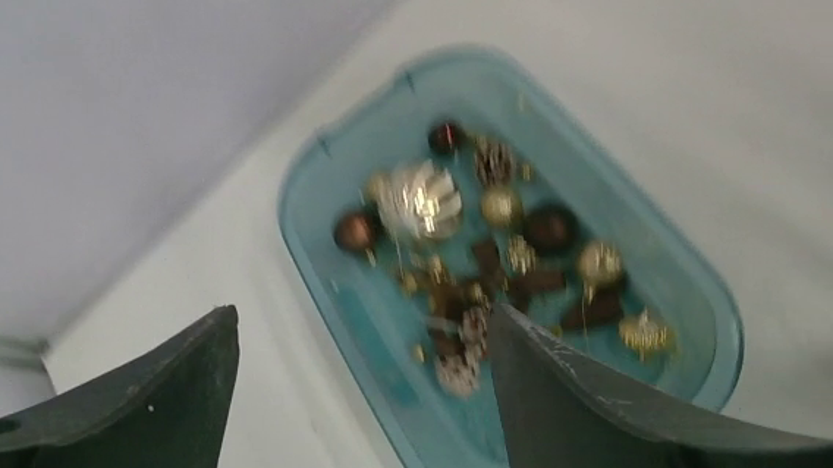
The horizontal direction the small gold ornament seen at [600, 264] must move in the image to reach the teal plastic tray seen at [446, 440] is left.
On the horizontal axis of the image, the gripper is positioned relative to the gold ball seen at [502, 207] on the left.
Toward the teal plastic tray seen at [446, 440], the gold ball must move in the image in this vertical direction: down.
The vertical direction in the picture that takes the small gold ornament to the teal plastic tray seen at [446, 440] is down.
